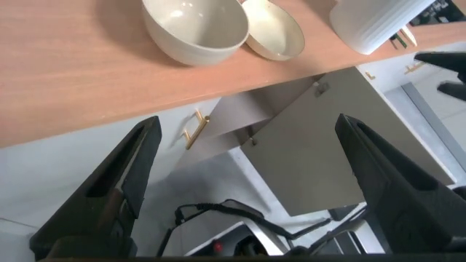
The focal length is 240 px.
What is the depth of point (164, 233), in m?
0.91
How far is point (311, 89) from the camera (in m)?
0.74
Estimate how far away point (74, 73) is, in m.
0.27
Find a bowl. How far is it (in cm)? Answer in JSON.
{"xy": [198, 28], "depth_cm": 38.5}
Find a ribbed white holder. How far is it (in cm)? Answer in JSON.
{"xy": [366, 20], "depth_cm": 53.5}
